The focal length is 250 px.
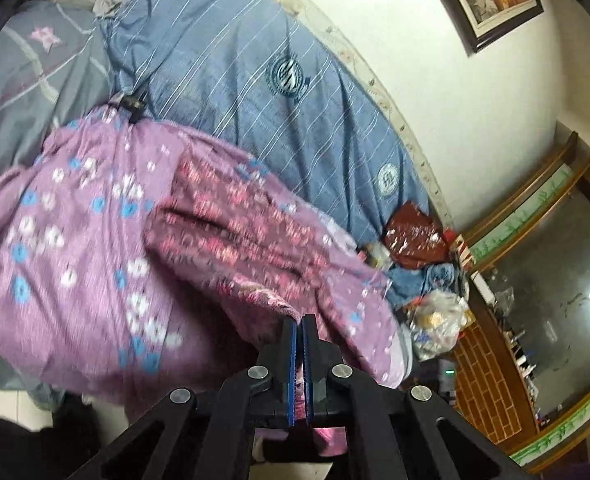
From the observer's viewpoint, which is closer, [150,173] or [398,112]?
[150,173]

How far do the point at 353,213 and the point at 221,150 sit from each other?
51.9 cm

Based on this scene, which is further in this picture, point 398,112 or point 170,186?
point 398,112

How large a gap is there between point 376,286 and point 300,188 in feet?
1.243

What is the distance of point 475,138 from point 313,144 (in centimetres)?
125.2

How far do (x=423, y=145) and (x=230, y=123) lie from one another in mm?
1072

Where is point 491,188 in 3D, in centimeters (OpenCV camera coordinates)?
(163.0, -46.3, 160.0)

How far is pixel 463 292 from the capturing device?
1.084m

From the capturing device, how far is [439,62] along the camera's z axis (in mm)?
831

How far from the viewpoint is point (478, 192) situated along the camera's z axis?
1611 millimetres

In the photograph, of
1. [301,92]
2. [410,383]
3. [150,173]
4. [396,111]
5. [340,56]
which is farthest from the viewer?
[396,111]

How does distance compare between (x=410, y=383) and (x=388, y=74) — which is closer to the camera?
(x=410, y=383)

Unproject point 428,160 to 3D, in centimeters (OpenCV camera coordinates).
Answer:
(75.5, -46.9, 125.2)

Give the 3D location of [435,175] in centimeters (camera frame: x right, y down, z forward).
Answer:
(85.8, -41.1, 134.8)

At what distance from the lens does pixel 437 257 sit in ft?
3.422

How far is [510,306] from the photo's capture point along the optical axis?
1196 millimetres

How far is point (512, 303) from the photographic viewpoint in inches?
47.04

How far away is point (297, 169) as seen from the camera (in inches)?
27.40

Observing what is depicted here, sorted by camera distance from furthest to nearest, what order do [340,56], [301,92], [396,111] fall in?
[396,111] > [340,56] > [301,92]

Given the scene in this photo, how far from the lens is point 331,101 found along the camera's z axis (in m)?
0.644

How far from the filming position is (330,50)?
59.0cm

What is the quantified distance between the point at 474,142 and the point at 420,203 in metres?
0.743

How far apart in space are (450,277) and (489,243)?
757mm
